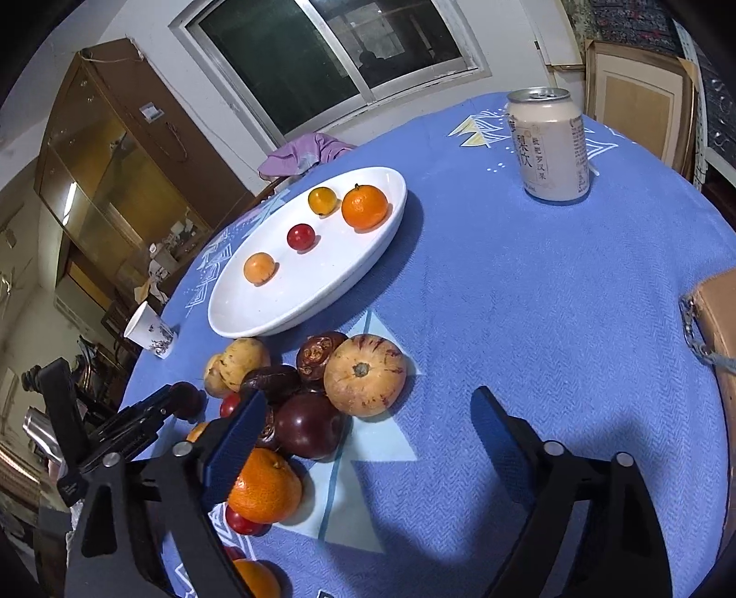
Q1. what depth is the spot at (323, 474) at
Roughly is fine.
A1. 6 inches

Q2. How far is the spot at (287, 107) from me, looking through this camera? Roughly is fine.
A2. 46 inches

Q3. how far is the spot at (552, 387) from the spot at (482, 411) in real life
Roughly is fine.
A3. 2 inches

